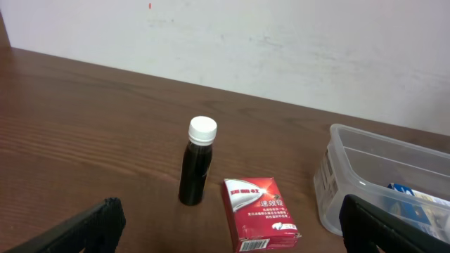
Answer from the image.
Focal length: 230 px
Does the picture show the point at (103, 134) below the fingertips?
No.
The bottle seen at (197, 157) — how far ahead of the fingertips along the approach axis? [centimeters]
13.9 centimeters more.
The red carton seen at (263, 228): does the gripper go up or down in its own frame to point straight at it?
Move the gripper down.
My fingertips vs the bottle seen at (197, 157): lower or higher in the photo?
In the photo, the fingertips appear lower than the bottle seen at (197, 157).
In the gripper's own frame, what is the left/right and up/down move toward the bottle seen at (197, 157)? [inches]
Move the gripper 1.2 inches left and 2.7 inches down.
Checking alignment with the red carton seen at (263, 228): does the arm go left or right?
For the red carton seen at (263, 228), it's right.
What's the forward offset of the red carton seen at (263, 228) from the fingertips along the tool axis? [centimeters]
Looks like 10.0 centimeters.
